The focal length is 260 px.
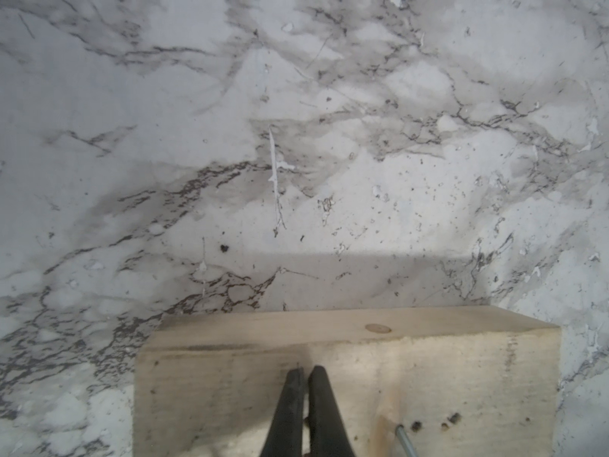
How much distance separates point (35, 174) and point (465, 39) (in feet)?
0.64

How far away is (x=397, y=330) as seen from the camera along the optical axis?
99 mm

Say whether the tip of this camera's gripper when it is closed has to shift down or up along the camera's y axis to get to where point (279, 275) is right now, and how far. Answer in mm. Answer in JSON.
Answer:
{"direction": "up", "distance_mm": 32}

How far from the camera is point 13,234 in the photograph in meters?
0.09

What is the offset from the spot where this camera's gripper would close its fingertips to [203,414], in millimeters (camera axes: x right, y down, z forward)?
(-29, 0, -19)

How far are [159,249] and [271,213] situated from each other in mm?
47

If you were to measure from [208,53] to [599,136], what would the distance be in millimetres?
225

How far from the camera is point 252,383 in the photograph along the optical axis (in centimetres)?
7.9

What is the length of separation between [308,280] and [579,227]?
0.578ft

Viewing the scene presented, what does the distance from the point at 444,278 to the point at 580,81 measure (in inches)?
5.29

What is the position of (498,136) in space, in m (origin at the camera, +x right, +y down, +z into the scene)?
(0.104, -0.046, 0.140)

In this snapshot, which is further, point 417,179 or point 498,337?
point 417,179

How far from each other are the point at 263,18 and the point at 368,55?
48mm

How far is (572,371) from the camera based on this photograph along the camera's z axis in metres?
0.17

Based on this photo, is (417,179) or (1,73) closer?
(1,73)

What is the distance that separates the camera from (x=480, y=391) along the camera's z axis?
10.1 centimetres

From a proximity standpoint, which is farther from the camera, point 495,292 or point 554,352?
point 495,292

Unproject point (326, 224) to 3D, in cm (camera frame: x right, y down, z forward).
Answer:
(1.0, -0.2, 12.0)

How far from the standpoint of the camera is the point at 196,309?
0.11m

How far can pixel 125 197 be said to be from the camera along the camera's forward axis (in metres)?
0.10

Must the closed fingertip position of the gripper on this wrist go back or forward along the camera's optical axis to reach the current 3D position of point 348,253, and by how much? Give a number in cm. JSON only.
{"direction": "forward", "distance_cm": 3.0}

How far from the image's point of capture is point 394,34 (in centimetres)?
12.0

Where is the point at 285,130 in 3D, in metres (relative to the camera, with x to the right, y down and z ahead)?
(-0.008, -0.040, 0.111)

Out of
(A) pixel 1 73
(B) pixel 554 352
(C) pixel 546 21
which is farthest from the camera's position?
(C) pixel 546 21

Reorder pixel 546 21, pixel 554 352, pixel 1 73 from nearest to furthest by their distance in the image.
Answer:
pixel 1 73, pixel 554 352, pixel 546 21

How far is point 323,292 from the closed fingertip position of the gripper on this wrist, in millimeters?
38

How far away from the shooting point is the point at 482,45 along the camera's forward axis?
0.435 ft
